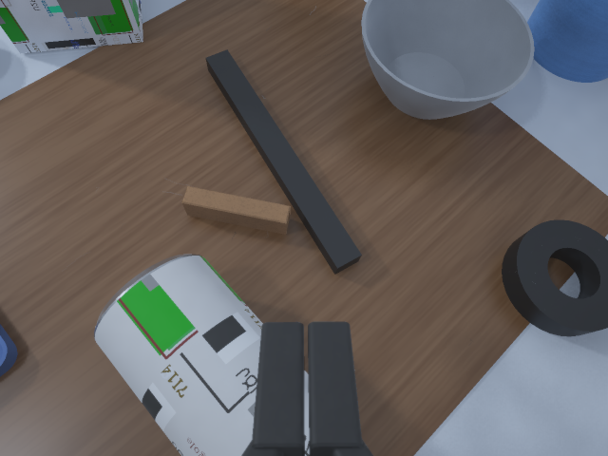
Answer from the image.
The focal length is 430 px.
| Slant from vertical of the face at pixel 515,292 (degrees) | 0 |
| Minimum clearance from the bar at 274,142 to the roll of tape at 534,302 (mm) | 93 |
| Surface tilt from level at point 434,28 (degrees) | 60 |
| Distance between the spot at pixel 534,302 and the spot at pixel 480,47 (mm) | 192 |
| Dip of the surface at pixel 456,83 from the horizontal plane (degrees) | 0 |
